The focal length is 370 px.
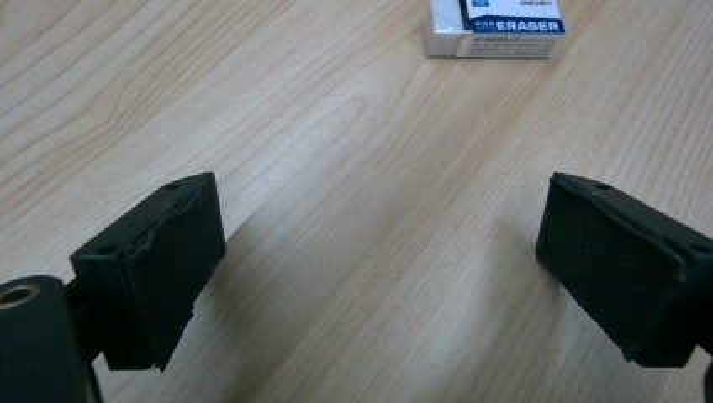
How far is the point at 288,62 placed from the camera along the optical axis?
12.4 centimetres

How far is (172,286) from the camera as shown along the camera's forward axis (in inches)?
2.64

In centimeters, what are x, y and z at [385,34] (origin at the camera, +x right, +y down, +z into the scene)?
(1.0, -6.0, 13.0)

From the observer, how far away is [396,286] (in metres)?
0.095

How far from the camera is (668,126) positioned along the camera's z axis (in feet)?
0.381

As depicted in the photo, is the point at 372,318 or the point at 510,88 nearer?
the point at 372,318

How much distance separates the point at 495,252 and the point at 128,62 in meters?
0.133

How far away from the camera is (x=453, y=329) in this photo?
9.0 centimetres

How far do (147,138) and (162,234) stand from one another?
6.1 centimetres

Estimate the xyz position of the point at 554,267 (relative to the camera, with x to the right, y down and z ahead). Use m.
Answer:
(0.048, 0.016, 0.089)

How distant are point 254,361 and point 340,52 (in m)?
0.100

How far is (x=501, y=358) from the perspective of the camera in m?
0.088

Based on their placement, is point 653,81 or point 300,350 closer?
point 300,350

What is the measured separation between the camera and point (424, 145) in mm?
112

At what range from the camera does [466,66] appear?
125 millimetres

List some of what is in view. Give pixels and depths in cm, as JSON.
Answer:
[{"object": "eraser", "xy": [493, 26], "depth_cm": 11.7}]

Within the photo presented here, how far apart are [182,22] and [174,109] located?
3.9 centimetres

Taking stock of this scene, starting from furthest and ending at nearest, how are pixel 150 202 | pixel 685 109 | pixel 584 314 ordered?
pixel 685 109, pixel 584 314, pixel 150 202
